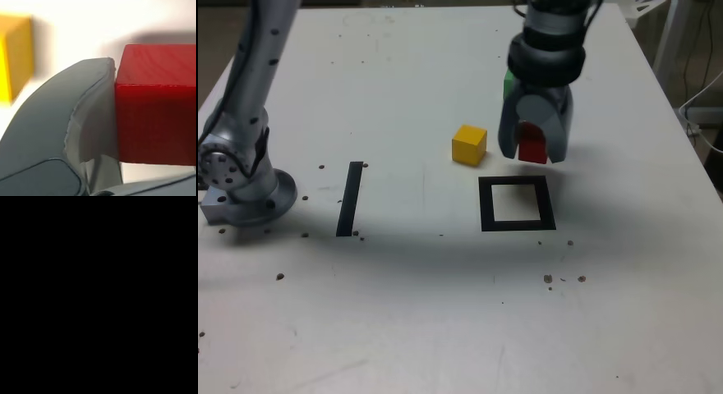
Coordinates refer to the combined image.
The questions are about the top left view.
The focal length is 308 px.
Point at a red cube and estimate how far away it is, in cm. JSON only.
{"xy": [166, 101], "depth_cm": 11.2}
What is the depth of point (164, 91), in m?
0.111
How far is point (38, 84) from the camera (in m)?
0.207
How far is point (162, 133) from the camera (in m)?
0.118
